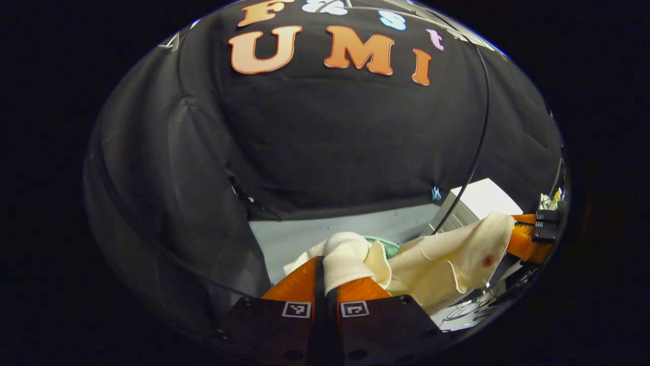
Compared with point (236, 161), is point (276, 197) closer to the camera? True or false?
False.
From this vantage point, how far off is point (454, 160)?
About 85.0 centimetres.
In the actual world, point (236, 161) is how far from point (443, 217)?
About 114.9 centimetres.
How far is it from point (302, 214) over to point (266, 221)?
About 28.4 centimetres.
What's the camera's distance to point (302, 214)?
About 117.3 centimetres.
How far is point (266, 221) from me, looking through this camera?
About 112.6 centimetres.
